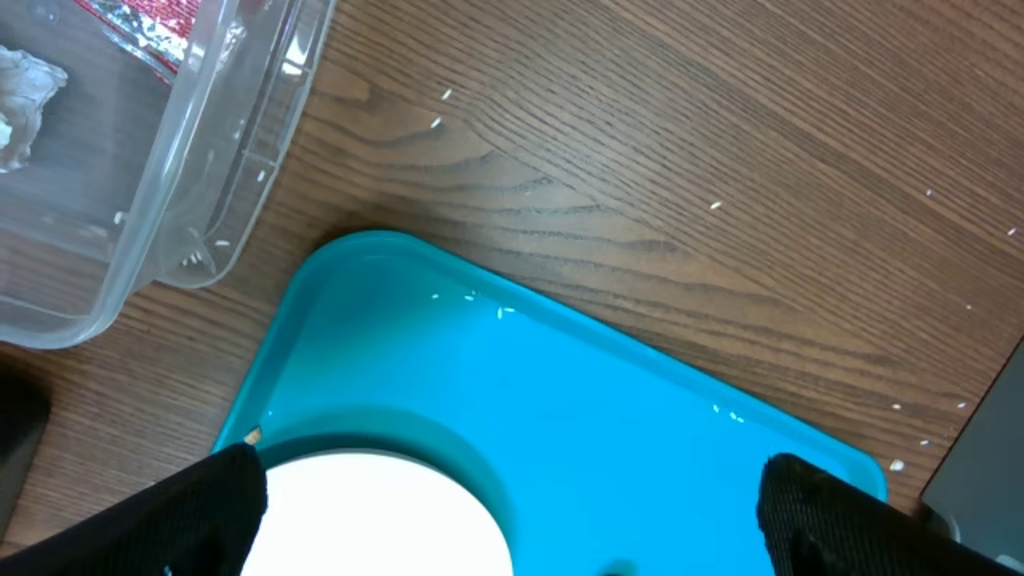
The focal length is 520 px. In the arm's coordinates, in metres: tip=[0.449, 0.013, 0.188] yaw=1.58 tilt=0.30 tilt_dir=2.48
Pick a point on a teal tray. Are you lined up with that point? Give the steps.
Teal tray: at (608, 399)
Spot straight below the gripper: (445, 277)
Offset right in the picture ≈ 0.096 m
Offset up in the picture ≈ -0.078 m
Picture right, in the arm's axes = (cos(yaw), sin(yaw)) = (cos(1.58), sin(1.58)) = (-0.009, 1.000)
Picture up, in the arm's axes = (-sin(yaw), cos(yaw)) = (-1.000, -0.009)
Move = offset right × picture right + offset up × picture up = 0.096 × (-0.009, 1.000) + (-0.078) × (-1.000, -0.009) = (0.077, 0.097) m
Target = tip + move = (0.449, 0.013) + (0.077, 0.097) = (0.526, 0.110) m
Length of the move = √(0.077² + 0.097²) = 0.124 m
Lined up (within 0.02 m)? 0.124 ≥ 0.02, so no
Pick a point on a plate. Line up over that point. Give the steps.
Plate: at (376, 520)
Spot straight below the gripper: (445, 277)
Offset right in the picture ≈ -0.042 m
Offset up in the picture ≈ -0.139 m
Picture right, in the arm's axes = (cos(yaw), sin(yaw)) = (cos(1.58), sin(1.58)) = (-0.009, 1.000)
Picture up, in the arm's axes = (-sin(yaw), cos(yaw)) = (-1.000, -0.009)
Move = offset right × picture right + offset up × picture up = -0.042 × (-0.009, 1.000) + (-0.139) × (-1.000, -0.009) = (0.139, -0.041) m
Target = tip + move = (0.449, 0.013) + (0.139, -0.041) = (0.588, -0.028) m
Length of the move = √(0.139² + (-0.041)²) = 0.145 m
Already lined up (within 0.02 m)? 0.145 ≥ 0.02, so no
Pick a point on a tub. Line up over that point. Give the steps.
Tub: at (210, 191)
Spot straight below the gripper: (445, 277)
Offset right in the picture ≈ -0.110 m
Offset up in the picture ≈ 0.044 m
Picture right, in the arm's axes = (cos(yaw), sin(yaw)) = (cos(1.58), sin(1.58)) = (-0.009, 1.000)
Picture up, in the arm's axes = (-sin(yaw), cos(yaw)) = (-1.000, -0.009)
Move = offset right × picture right + offset up × picture up = -0.110 × (-0.009, 1.000) + 0.044 × (-1.000, -0.009) = (-0.043, -0.110) m
Target = tip + move = (0.449, 0.013) + (-0.043, -0.110) = (0.406, -0.097) m
Length of the move = √((-0.043)² + (-0.110)²) = 0.118 m
Already lined up (within 0.02 m)? 0.118 ≥ 0.02, so no
